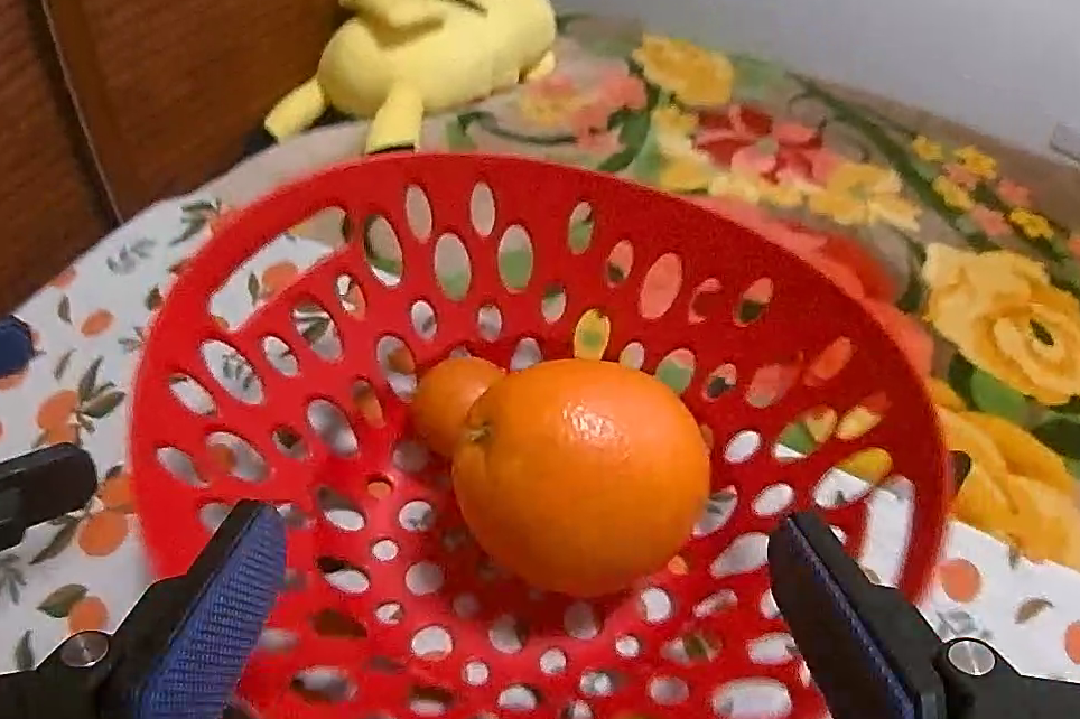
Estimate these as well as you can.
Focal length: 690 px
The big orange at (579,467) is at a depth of 20 cm.
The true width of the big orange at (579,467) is 8 cm.
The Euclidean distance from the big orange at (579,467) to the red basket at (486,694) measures 9 cm.
